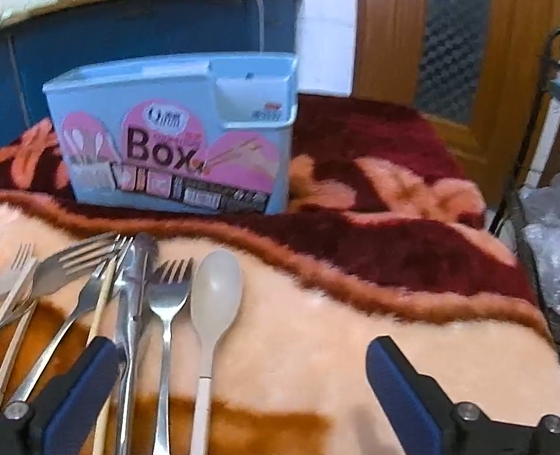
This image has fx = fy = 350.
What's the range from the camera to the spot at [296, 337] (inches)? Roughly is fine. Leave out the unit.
7

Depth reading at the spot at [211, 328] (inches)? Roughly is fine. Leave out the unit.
6

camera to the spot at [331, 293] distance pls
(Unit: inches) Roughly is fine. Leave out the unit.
8

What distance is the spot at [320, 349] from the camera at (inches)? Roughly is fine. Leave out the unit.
6

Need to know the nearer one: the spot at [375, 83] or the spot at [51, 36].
spot at [51, 36]

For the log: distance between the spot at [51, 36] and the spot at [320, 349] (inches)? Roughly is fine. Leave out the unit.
33

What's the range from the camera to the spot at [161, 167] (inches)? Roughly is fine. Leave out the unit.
9

